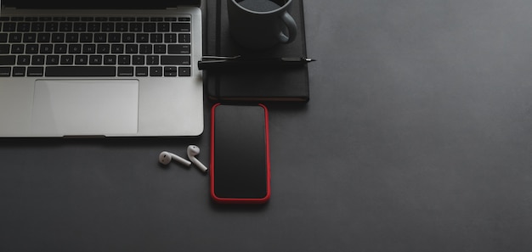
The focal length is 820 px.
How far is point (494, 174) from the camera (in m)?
1.059
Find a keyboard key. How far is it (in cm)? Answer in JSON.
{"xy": [81, 71], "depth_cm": 104.8}
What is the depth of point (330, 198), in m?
1.030
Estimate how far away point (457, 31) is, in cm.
113.7
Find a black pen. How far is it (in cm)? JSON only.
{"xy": [252, 63], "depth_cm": 106.0}
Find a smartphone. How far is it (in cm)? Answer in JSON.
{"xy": [240, 154], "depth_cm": 102.5}
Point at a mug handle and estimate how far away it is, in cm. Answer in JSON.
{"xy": [290, 27], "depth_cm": 102.1}
